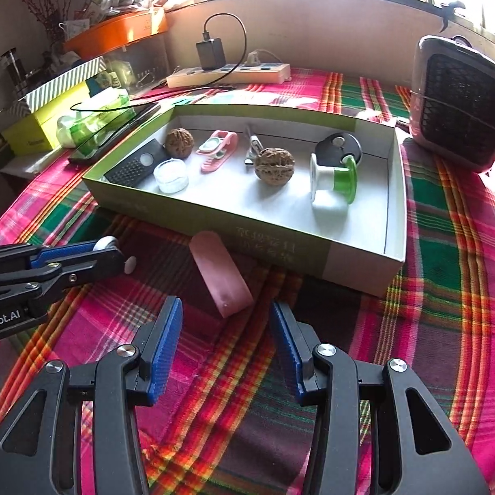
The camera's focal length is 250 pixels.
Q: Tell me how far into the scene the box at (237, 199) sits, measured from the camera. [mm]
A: About 186 millimetres
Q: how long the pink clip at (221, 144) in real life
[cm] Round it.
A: About 4 centimetres
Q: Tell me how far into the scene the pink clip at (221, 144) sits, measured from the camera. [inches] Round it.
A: About 8 inches
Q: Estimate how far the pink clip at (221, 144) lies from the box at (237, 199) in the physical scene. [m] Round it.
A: About 0.06 metres
